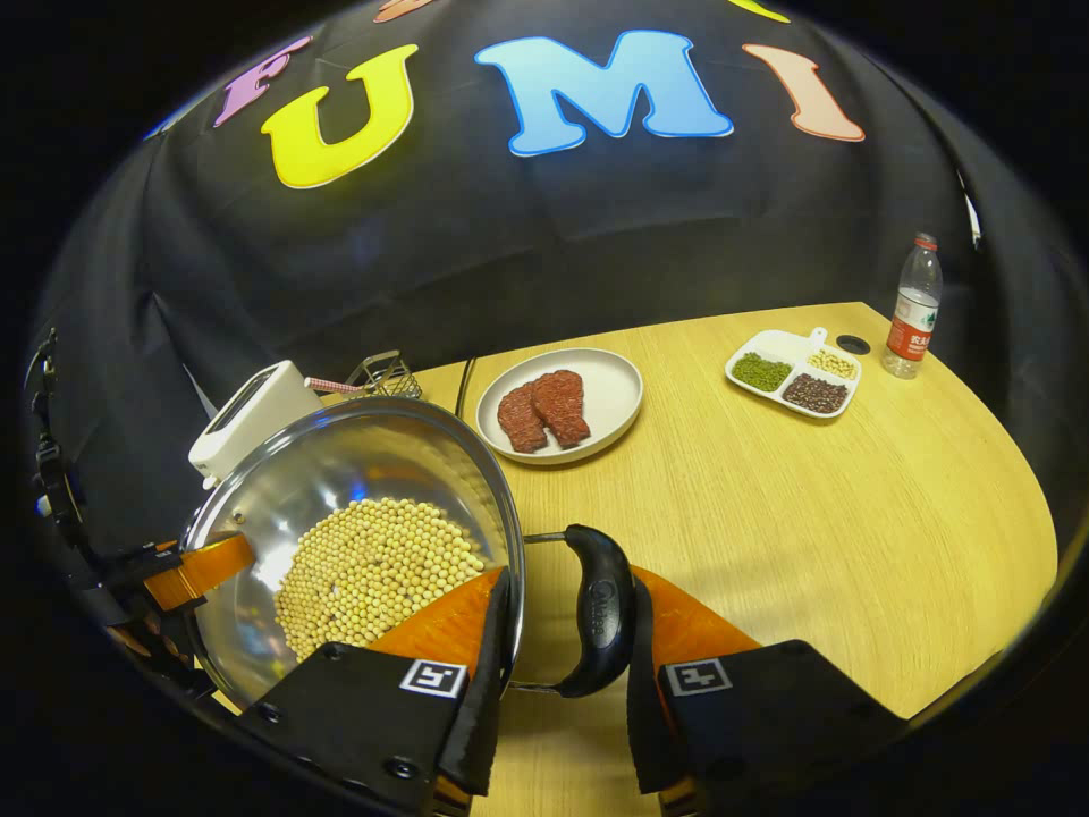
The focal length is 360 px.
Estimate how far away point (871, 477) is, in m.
0.256
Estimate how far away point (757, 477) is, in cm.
30.8
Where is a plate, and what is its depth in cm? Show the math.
Position in the image: (608, 372)
Endpoints: (477, 406), (639, 406)
Span in the image = 639 - 477 = 162 px
Actual span ~ 20.1 cm
Distance = focal length * actual span / span in the image = 360 * 20.1 / 162 = 44.7 cm
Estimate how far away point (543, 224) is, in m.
0.496
